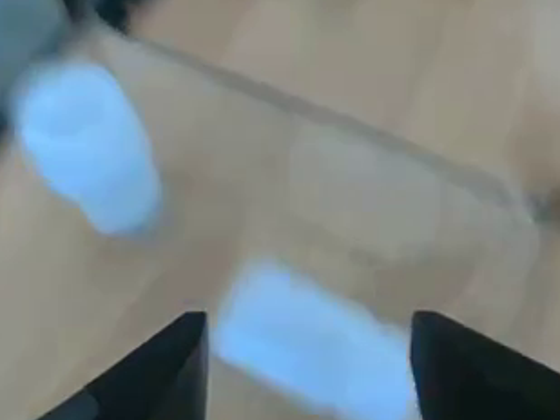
Nearer to camera: the surface at x=167, y=22, or the surface at x=303, y=391?
Answer:
surface at x=303, y=391
I'd like the distance from the camera to the surface at x=58, y=283. (Unit: centimeters) Just the number.
Answer:
20
what depth is the surface at x=397, y=209 at
(Unit: centimeters) Just the number.
Answer:
22
depth of the surface at x=482, y=64
(Unit: centimeters) Just the number.
Answer:
30
